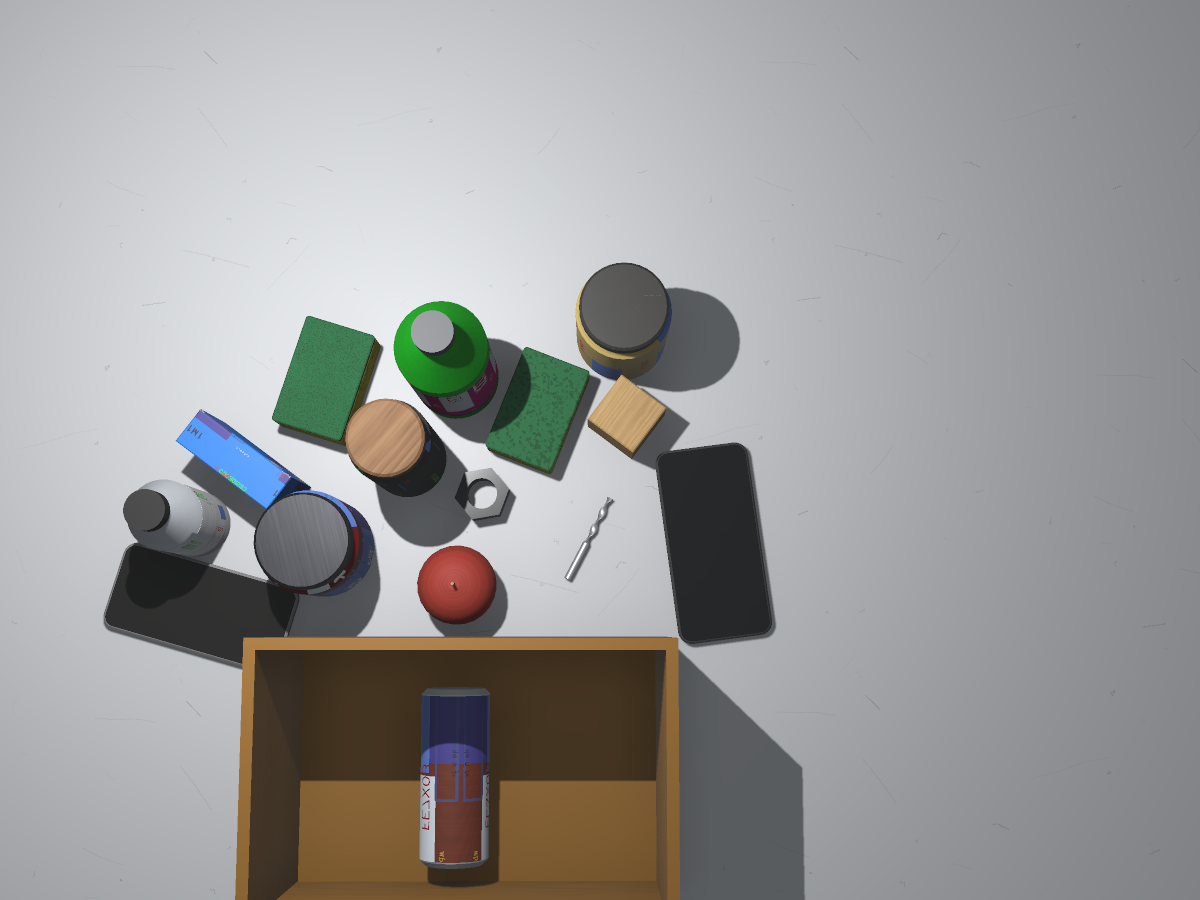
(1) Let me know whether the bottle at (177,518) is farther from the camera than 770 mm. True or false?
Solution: true
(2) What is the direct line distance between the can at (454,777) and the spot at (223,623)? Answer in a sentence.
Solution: That's roughly 229 mm.
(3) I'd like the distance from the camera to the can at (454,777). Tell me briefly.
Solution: 1080 mm, roughly.
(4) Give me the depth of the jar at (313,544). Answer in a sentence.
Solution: Its depth is about 1056 mm.
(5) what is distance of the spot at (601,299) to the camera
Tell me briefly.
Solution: Depth: 1065 mm.
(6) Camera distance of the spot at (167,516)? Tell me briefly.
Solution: Somewhere near 1027 mm.
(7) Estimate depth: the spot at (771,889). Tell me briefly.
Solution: 1126 mm from the camera.
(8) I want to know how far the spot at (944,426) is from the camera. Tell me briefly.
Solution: Around 1173 mm.
